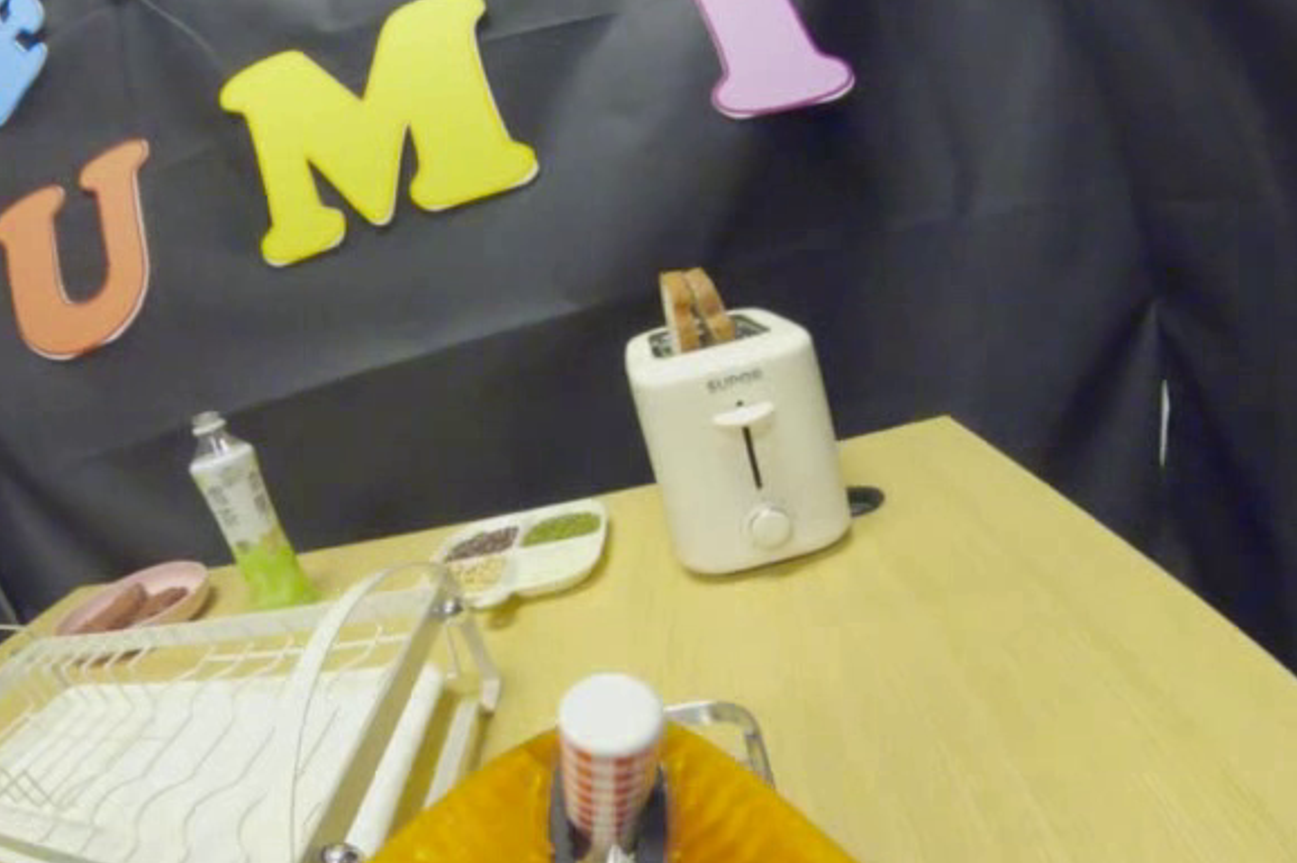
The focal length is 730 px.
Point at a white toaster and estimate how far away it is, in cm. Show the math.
Pixel: (727, 398)
Edges: (650, 461), (827, 417)
Size in the image = √((827 − 650)² + (461 − 417)²) = 182 px
Physical size ≈ 12.2 cm
Distance = focal length × physical size ÷ size in the image = 730 × 12.2 ÷ 182 = 48.9 cm
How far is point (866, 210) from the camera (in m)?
0.744
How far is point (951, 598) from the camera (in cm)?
39.9
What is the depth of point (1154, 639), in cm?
28.7
